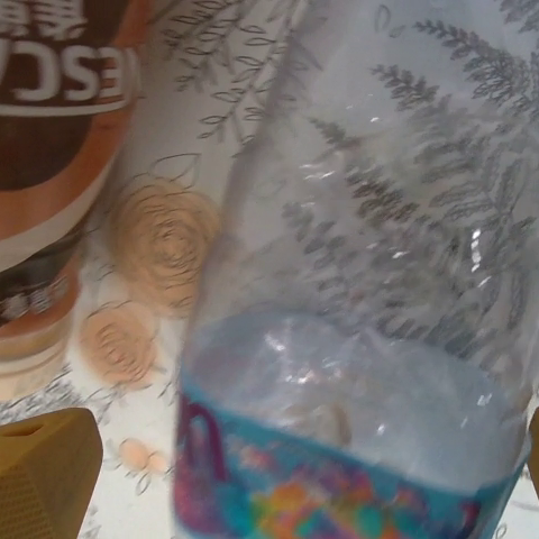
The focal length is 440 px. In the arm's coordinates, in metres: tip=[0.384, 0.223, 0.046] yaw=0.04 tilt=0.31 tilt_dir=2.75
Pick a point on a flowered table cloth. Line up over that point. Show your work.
Flowered table cloth: pixel (216, 51)
Where the gripper would land: (313, 429)
Error right in the image ≈ -0.034 m
Error up in the image ≈ 0.078 m
Image right, in the arm's axes = (cos(yaw), sin(yaw)) = (cos(0.04), sin(0.04)) = (0.999, 0.040)
Image up, in the arm's axes = (-sin(yaw), cos(yaw)) = (-0.040, 0.999)
Move = error right · image right + error up · image up = -0.034 · (0.999, 0.040) + 0.078 · (-0.040, 0.999) = (-0.037, 0.077) m
Goal = tip + move = (0.384, 0.223) + (-0.037, 0.077) = (0.347, 0.300) m
Length of the move = √((-0.037)² + 0.077²) = 0.085 m
Lined up already (within 0.02 m)? 0.085 ≥ 0.02, so no
